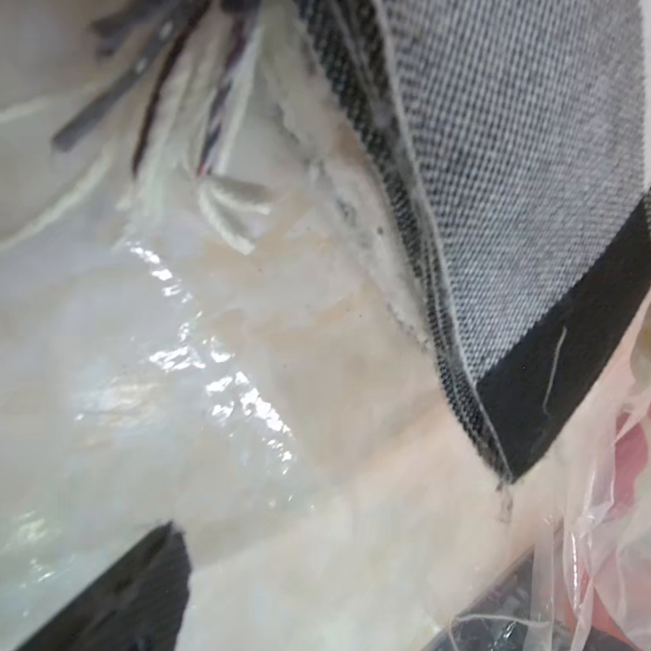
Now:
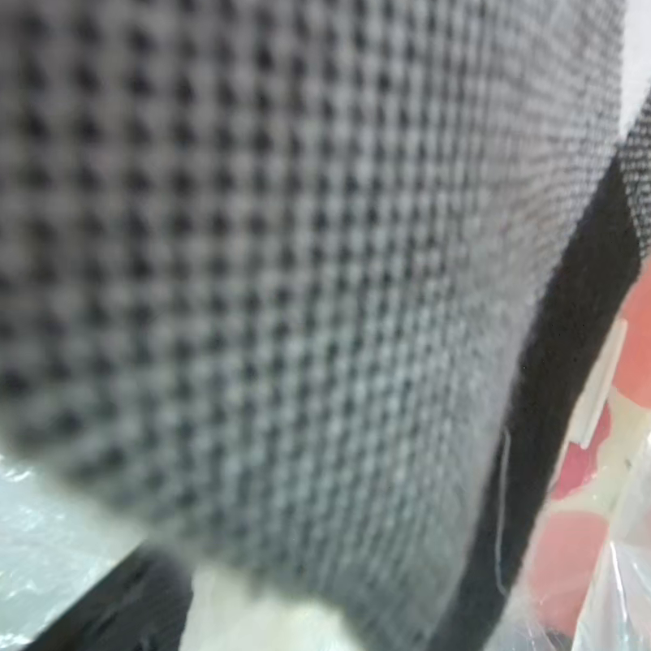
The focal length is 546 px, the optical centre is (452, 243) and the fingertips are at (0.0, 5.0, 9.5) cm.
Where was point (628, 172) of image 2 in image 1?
[649, 210]
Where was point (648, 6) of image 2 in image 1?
out of view
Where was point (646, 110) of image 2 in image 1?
out of view
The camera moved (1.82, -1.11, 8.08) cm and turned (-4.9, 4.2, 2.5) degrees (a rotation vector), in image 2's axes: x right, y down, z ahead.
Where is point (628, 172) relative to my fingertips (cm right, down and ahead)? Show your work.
In image 1: (649, 210)
Lens distortion: small
Without the rotation = (649, 210) rotated by (4.9, -4.2, -2.5) degrees = (604, 156)
Shift in x = 604 − 628 = -24 px
Pixels from centre = 604 − 452 = 152 px
Depth = (focal length × move right − pixels from centre × move ahead) ÷ shift = (546 × 1.82 − 152 × 8.08) ÷ (-24) = (993.72 − 1228.16) ÷ (-24) = -234.44 ÷ (-24) = 9.8 cm
Right of the camera = (x − centre x) × depth ÷ focal length = (628 − 452) × 9.8 ÷ 546 = 3.2 cm
Down from the camera = (y − centre y) × depth ÷ focal length = (172 − 243) × 9.8 ÷ 546 = -1.3 cm
From the fingertips = (right, down, depth) − fingertips = (3.2, -1.3, 9.8) − (0.0, 5.0, 9.5) = (3.2, -6.3, 0.3) cm
Between the fingers? no
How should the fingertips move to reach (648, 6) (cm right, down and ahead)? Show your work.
In image 1: out of view, so can't triangulate
Depth by eye ≈ 8.8 cm
Right of the camera ≈ 3.2 cm
Down from the camera ≈ -3.6 cm
From the fingertips = (right, down, depth) − fingertips = (3.2, -3.6, 8.8) − (0.0, 5.0, 9.5) = (3.2, -8.6, -0.7) cm
Between the fingers? no
